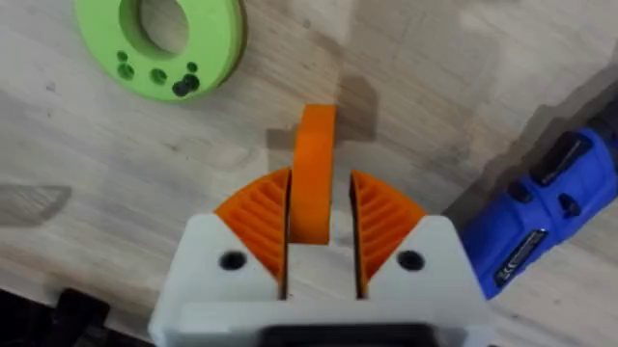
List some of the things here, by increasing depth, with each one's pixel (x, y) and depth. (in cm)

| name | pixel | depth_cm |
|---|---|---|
| green plastic ring | [112, 31] | 19.3 |
| blue cordless rotary tool | [538, 211] | 20.9 |

